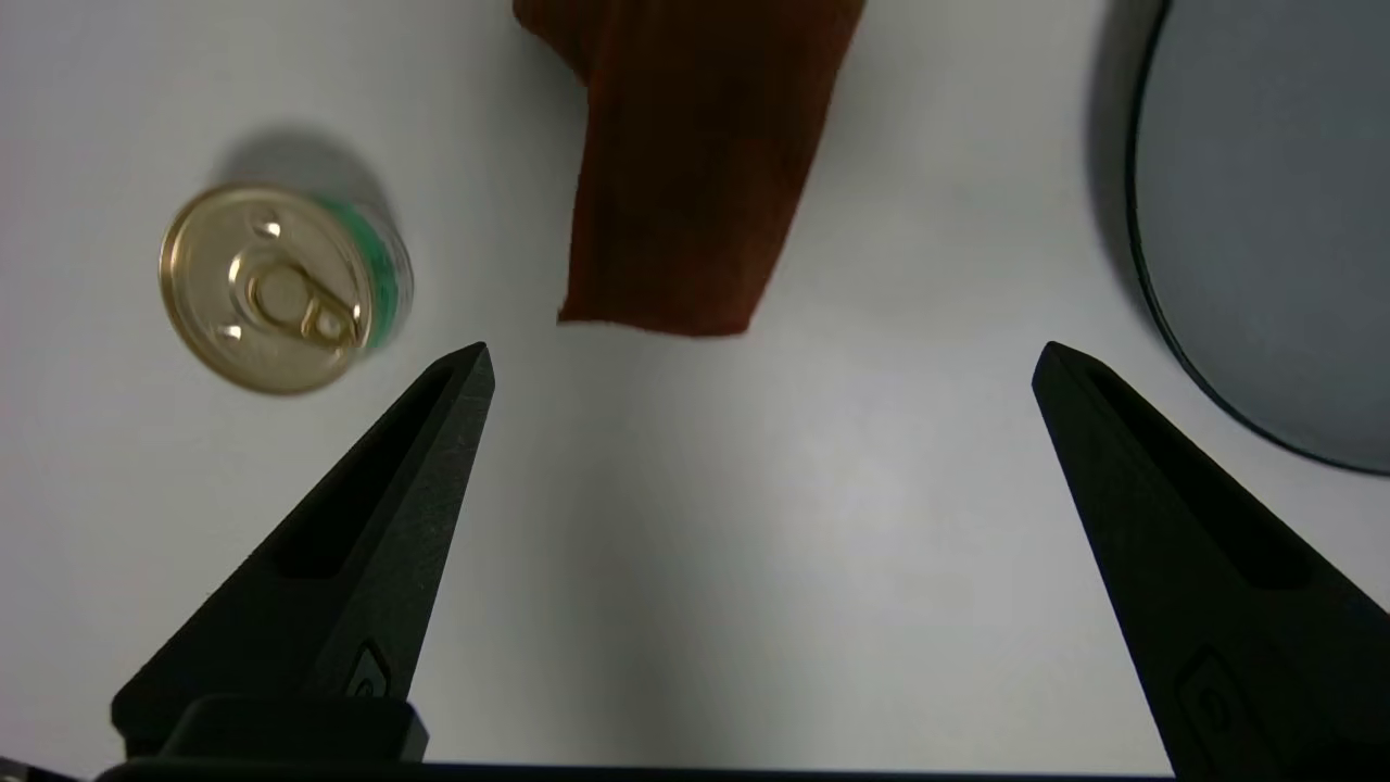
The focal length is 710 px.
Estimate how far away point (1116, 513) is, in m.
0.101
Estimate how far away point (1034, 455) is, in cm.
26.4
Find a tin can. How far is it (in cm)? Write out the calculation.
Location: (287, 286)
Endpoints: (265, 392), (301, 193)
Size in pixels = sqrt((301 - 265)^2 + (392 - 193)^2) = 202 px
Physical size ≈ 6.5 cm
Depth = focal length * physical size / size in pixels = 710 * 6.5 / 202 = 22.8 cm
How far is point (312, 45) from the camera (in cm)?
23.4
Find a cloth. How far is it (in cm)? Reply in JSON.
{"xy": [707, 72], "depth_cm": 19.7}
